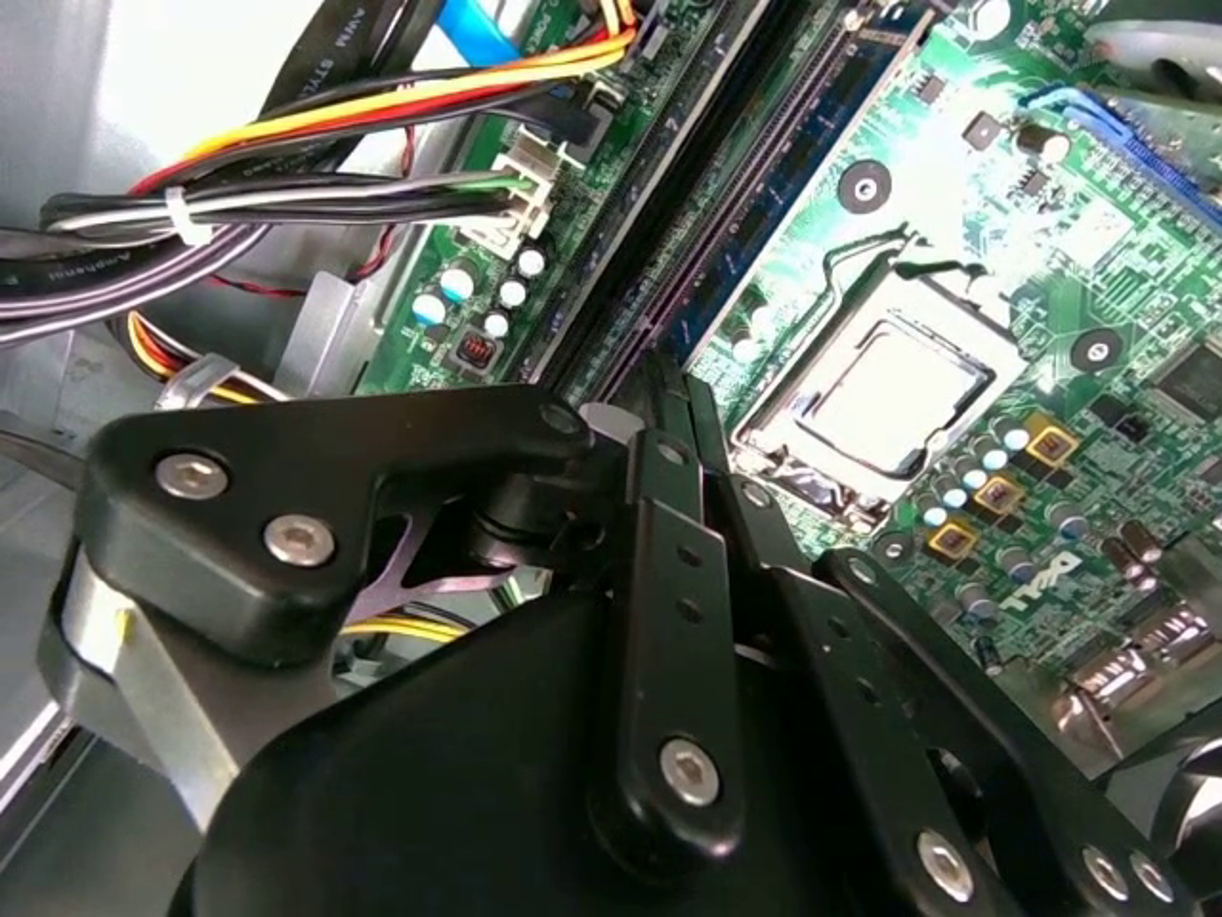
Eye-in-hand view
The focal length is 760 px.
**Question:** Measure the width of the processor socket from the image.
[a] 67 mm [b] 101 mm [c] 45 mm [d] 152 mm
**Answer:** a

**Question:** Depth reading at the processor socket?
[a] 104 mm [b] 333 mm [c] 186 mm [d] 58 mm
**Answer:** c

